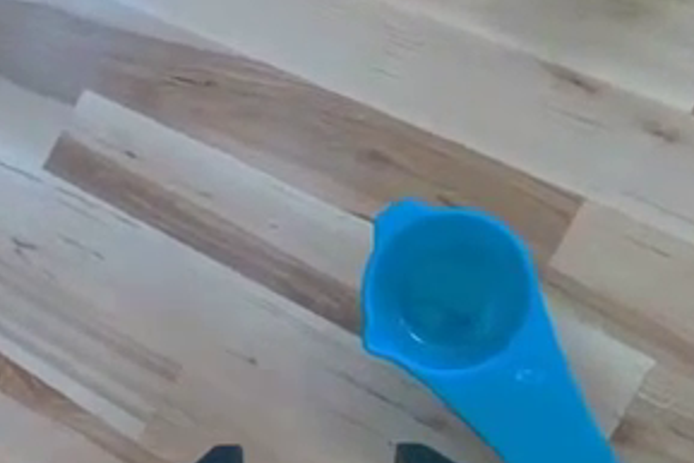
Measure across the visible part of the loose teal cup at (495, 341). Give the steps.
Real span ≈ 11.5 cm
Edge pixels: (373, 229), (614, 450)
Span in the image = sqrt((614 - 373)^2 + (450 - 229)^2) = 327 px
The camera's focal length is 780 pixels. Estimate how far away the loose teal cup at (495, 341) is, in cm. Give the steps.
Depth = focal length * real span / span in the image = 780 * 11.5 / 327 = 27.4 cm
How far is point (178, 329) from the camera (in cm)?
34.7
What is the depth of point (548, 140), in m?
0.305
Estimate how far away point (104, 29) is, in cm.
37.7
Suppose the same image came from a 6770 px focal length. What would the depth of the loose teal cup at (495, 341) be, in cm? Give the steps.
Depth = focal length * real span / span in the image = 6770 * 11.5 / 327 = 238.1 cm
